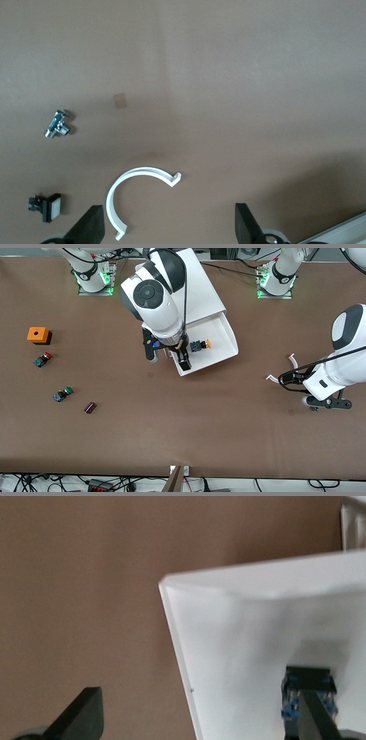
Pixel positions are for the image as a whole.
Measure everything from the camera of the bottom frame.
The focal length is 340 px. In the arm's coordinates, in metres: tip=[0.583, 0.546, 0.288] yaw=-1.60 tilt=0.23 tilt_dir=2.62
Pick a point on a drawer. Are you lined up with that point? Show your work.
Drawer: pixel (232, 651)
Where the gripper would land: (221, 624)
Error right in the picture ≈ 0.009 m
Error up in the picture ≈ -0.023 m
Picture right, in the arm's axes = (cos(yaw), sin(yaw)) = (cos(-1.60), sin(-1.60)) = (-0.029, -1.000)
Picture up, in the arm's axes = (-sin(yaw), cos(yaw)) = (1.000, -0.029)
Move = error right × picture right + error up × picture up = 0.009 × (-0.029, -1.000) + (-0.023) × (1.000, -0.029) = (-0.023, -0.008) m
Goal = tip + move = (0.583, 0.546) + (-0.023, -0.008) = (0.560, 0.538) m
Length of the move = √((-0.023)² + (-0.008)²) = 0.024 m
Lined up (within 0.02 m)? 0.024 ≥ 0.02, so no
